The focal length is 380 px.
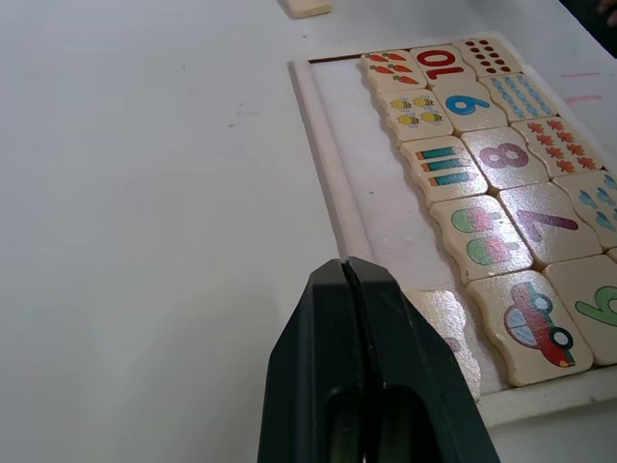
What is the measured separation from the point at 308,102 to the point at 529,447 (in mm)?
173

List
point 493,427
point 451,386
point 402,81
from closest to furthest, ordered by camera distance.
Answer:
point 451,386, point 493,427, point 402,81

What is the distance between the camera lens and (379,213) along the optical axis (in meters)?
0.160

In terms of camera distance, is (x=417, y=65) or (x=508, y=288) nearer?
(x=508, y=288)

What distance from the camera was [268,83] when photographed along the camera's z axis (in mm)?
213

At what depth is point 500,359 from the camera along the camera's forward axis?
0.123m

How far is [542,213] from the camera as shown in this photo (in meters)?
0.154

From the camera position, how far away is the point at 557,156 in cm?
17.2

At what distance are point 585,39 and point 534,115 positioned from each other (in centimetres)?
9.6

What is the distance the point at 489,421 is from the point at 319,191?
106 millimetres

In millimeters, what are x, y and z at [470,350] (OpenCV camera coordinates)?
(54, 40, 125)

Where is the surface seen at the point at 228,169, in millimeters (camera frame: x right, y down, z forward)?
(-37, -29, 178)

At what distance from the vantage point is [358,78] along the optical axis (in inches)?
8.32

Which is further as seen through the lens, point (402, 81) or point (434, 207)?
point (402, 81)

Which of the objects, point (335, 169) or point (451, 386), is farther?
point (335, 169)

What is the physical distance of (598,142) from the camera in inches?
7.17

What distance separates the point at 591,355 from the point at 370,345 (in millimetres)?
102

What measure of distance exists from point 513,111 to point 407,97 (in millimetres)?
53

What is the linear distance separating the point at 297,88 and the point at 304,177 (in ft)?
0.215

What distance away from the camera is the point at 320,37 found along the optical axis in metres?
0.239

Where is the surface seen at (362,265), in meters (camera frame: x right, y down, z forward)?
(0.013, 0.008, 0.092)

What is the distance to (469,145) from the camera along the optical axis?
0.577 feet

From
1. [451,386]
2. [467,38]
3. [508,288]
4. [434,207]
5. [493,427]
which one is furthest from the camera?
[467,38]
